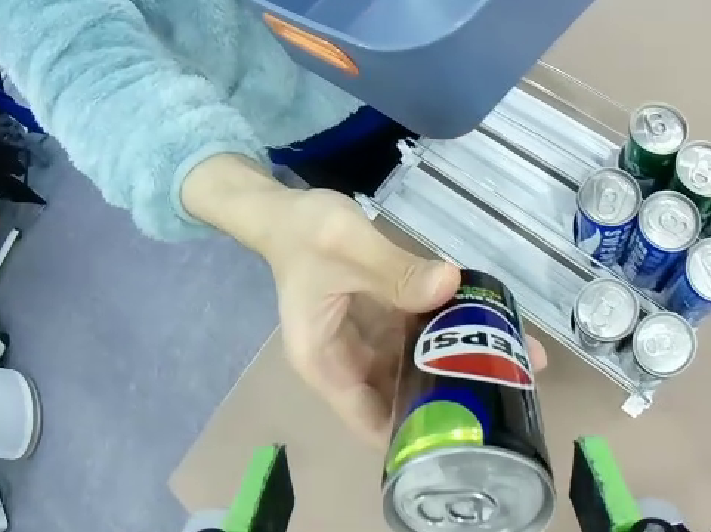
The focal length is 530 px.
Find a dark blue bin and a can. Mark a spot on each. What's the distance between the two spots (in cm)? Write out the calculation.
Dark blue bin: at (424, 21), depth ≈ 36.0 cm
Can: at (467, 469), depth ≈ 13.7 cm
Offset across the image ≈ 24.5 cm
Depth offset = 36.0 − 13.7 = 22.3 cm
Distance = √(offset across the image² + depth offset²) = √(24.5² + 22.3²) = 33.1 cm
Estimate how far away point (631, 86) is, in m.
0.58
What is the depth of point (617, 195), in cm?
41.3
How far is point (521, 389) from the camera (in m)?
0.16
